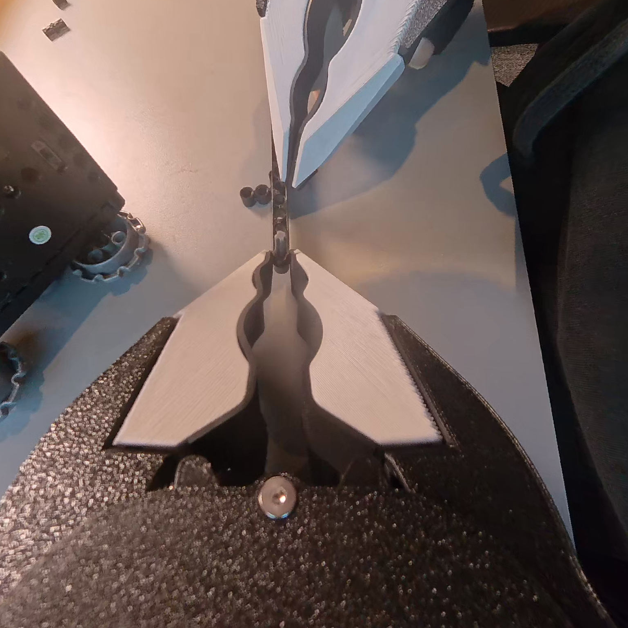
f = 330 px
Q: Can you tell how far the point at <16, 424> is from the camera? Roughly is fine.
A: around 15 centimeters
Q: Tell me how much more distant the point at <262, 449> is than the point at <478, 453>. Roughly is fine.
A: around 8 centimeters
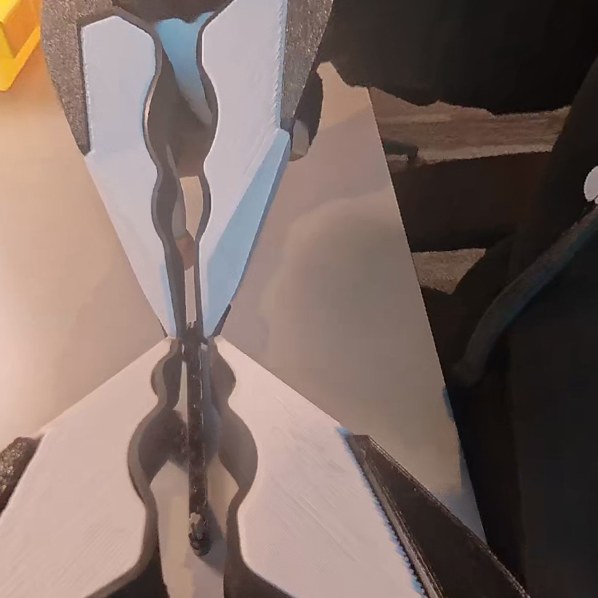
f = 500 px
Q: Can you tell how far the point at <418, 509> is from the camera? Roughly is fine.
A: around 8 centimeters
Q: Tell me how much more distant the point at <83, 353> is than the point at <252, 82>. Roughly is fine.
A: around 7 centimeters
